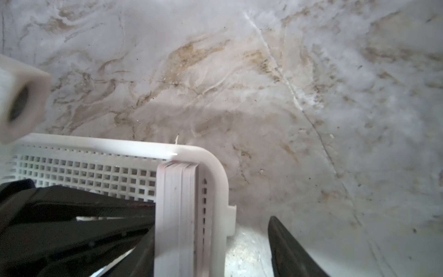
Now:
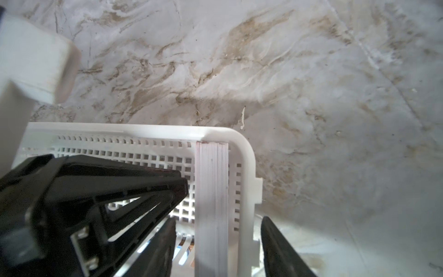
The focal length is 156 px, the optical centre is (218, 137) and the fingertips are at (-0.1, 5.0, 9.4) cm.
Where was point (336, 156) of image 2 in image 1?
[258, 195]
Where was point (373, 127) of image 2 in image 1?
[293, 168]
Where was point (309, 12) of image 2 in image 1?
[243, 43]
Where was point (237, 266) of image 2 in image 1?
out of view
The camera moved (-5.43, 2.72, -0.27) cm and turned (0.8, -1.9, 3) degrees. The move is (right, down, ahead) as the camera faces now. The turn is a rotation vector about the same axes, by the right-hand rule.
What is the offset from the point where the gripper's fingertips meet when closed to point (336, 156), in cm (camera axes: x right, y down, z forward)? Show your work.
In image 1: (258, 195)
Lens distortion: small
With the camera's turn undone = (258, 195) rotated by (-0.8, 1.9, -3) degrees = (267, 196)
Disparity in x = 267 - 336 = -69 px
Pixels from centre = 267 - 218 = 49 px
Depth = (focal length * move right - pixels from centre * move ahead) / disparity = (156 * (-5.43) - 49 * (-0.27)) / (-69) = (-847.08 - (-13.23)) / (-69) = -833.85 / (-69) = 12.1 cm
Right of the camera ≈ 9.3 cm
Down from the camera ≈ 1.4 cm
Offset = (right, down, depth) - fingertips = (9.3, 1.4, 12.1) - (-0.1, 5.0, 9.4) = (9.4, -3.6, 2.7) cm
Would the fingertips close on that exact spot? no
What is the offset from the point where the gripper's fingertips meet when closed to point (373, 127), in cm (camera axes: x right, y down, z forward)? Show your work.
In image 1: (293, 168)
Lens distortion: small
With the camera's turn undone = (293, 168) rotated by (-0.8, 1.9, -3) degrees = (301, 167)
Disparity in x = 301 - 373 = -72 px
Pixels from centre = 301 - 218 = 83 px
Depth = (focal length * move right - pixels from centre * move ahead) / disparity = (156 * (-5.43) - 83 * (-0.27)) / (-72) = (-847.08 - (-22.41)) / (-72) = -824.67 / (-72) = 11.5 cm
Right of the camera = (x - centre x) * depth / focal length = (373 - 218) * 11.5 / 156 = 11.4 cm
Down from the camera = (y - centre y) * depth / focal length = (127 - 137) * 11.5 / 156 = -0.7 cm
Offset = (right, down, depth) - fingertips = (11.4, -0.7, 11.5) - (-0.1, 5.0, 9.4) = (11.5, -5.7, 2.1) cm
Would the fingertips close on that exact spot? no
